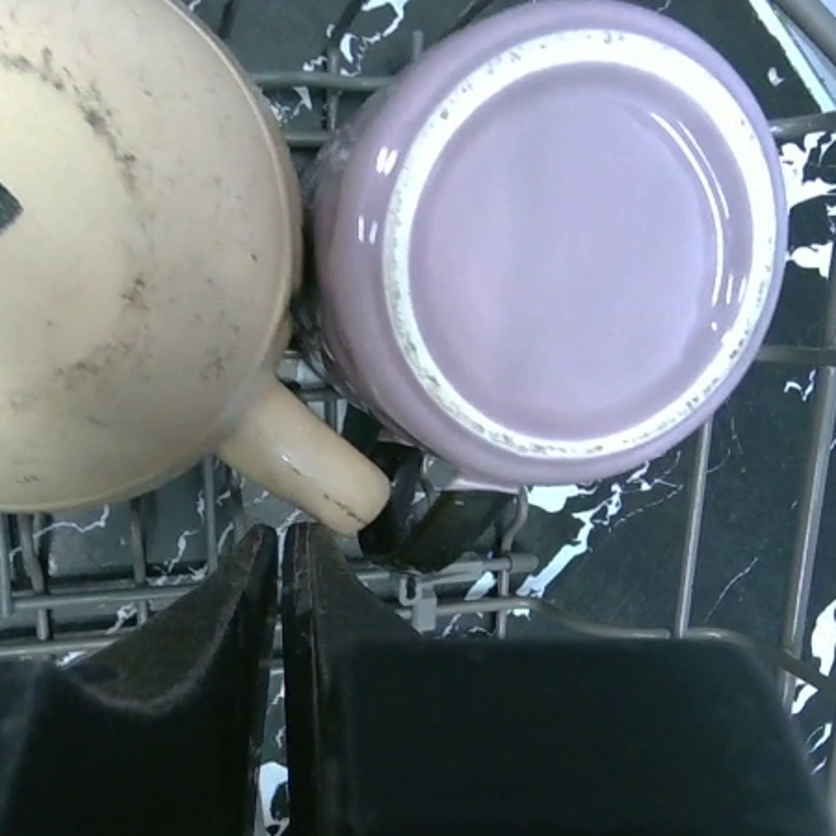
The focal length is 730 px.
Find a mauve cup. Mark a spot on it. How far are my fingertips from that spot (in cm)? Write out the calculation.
Where the fingertips would meet: at (282, 535), depth ≈ 14.9 cm
Mauve cup: at (547, 222), depth ≈ 12.1 cm
Forward = object depth - fingertip depth = 12.1 - 14.9 = -2.8 cm
Right of the fingertips ≈ 4.5 cm
Down from the fingertips ≈ -5.5 cm
Total distance = sqrt(forward^2 + right^2 + down^2) = sqrt((-2.8)^2 + 4.5^2 + (-5.5)^2) = 7.6 cm
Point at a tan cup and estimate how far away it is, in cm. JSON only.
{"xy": [13, 233], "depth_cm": 10.1}
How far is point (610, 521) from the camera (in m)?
0.247
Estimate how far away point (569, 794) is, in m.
0.030
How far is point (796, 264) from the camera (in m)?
0.240
